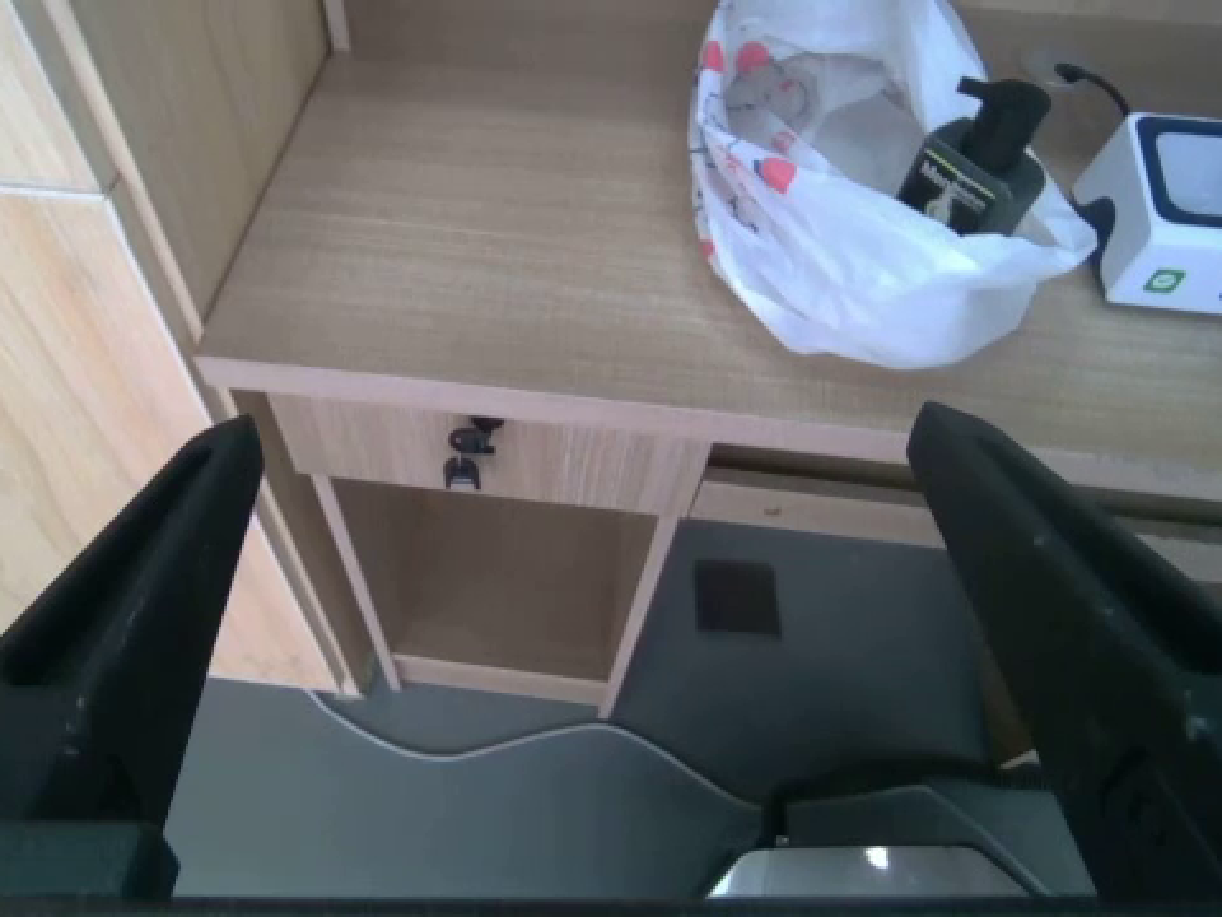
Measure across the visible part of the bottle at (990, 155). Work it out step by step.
Actual size ≈ 6.2 cm
Edge pixels: (940, 127), (1044, 185)
Apparent size = sqrt((1044 - 940)^2 + (185 - 127)^2) = 119 px
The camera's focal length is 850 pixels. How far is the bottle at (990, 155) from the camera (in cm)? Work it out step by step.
Distance = focal length * actual size / apparent size = 850 * 6.2 / 119 = 44.3 cm
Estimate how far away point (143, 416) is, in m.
0.56
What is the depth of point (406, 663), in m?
1.03
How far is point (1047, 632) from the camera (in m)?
0.10
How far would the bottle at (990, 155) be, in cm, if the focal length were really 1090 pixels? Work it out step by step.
Distance = focal length * actual size / apparent size = 1090 * 6.2 / 119 = 56.8 cm
